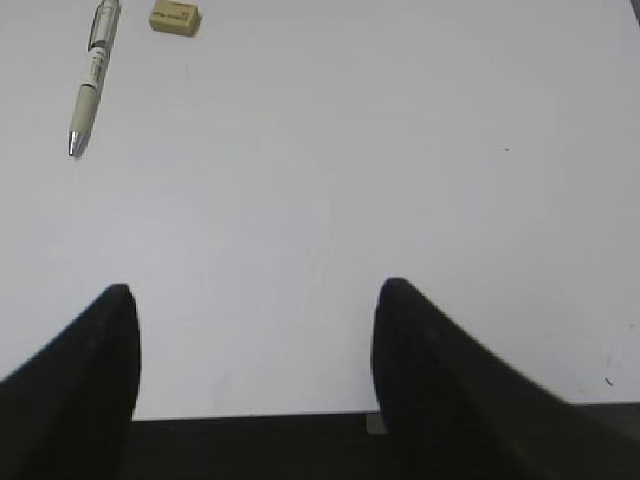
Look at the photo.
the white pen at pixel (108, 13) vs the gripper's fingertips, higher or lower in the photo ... Higher
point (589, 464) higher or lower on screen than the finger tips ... Lower
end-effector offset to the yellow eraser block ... Left by 5.6 centimetres; up by 2.3 centimetres; forward by 33.8 centimetres
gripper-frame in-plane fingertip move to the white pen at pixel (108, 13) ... Left by 10.4 centimetres; up by 2.4 centimetres
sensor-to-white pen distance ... 43.1 centimetres
